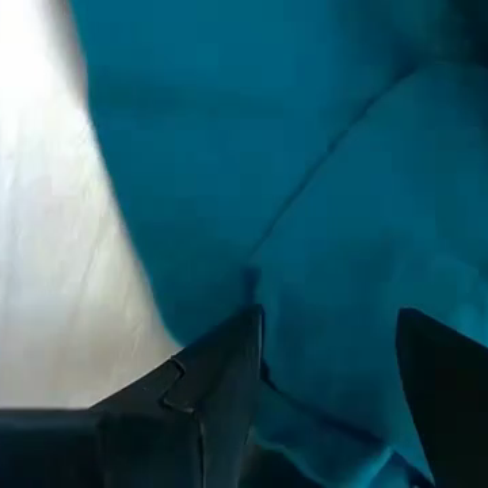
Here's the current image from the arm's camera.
| TCP lateral offset to the cloth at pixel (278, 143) | Left 1.3 centimetres |
| fingers to the cloth forward along the gripper's pointing direction | 5.3 centimetres |
